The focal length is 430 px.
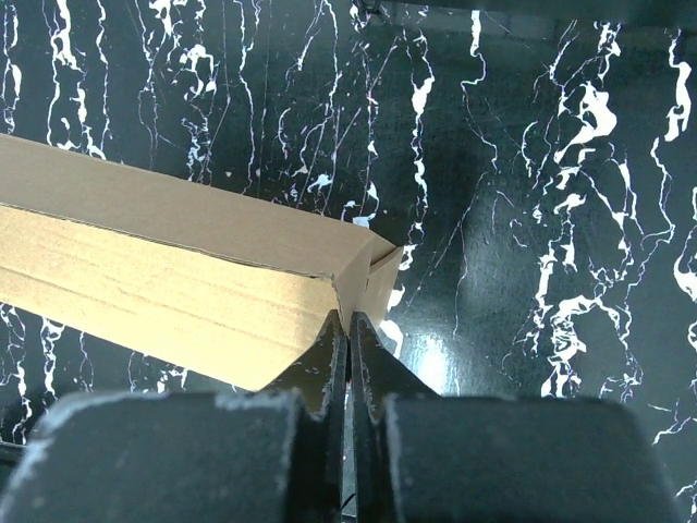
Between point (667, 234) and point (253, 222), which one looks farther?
point (667, 234)

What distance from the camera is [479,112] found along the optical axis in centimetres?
31.7

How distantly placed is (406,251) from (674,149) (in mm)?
200

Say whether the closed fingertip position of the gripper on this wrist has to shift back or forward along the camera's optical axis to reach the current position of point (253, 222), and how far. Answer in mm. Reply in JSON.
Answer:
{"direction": "forward", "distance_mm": 20}

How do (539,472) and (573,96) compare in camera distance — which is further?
(573,96)

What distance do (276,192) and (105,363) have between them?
237mm

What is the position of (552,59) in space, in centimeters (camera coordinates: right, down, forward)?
(14.4, -14.9, 30.4)

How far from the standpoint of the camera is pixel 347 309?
144 mm

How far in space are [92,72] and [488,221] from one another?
36.5cm

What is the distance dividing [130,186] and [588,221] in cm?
29.9

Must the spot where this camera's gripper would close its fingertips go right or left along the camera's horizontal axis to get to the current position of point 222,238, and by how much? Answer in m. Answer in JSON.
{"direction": "left", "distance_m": 0.047}

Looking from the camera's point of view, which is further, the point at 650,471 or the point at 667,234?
the point at 667,234

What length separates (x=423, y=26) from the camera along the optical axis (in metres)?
0.32

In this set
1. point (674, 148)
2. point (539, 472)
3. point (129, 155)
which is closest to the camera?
point (539, 472)

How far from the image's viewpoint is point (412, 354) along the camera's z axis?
34.7 centimetres

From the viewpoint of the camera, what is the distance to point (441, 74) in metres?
0.32

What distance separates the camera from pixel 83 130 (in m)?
0.38

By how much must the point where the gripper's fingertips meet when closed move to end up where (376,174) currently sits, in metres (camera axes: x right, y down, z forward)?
(0.020, -0.091, 0.187)

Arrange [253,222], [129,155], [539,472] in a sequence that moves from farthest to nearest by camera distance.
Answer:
[129,155]
[253,222]
[539,472]

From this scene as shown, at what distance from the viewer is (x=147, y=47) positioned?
36.1 centimetres

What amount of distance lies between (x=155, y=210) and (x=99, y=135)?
0.27 meters

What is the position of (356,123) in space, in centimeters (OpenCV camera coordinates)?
(0.3, -11.2, 33.5)

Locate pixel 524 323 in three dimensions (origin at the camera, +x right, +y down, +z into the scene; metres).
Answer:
(0.132, 0.044, 0.327)

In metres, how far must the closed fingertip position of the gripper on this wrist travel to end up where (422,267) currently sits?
0.20

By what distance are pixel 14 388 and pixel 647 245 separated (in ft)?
1.92

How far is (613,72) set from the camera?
297 mm

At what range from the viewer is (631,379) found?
317 millimetres
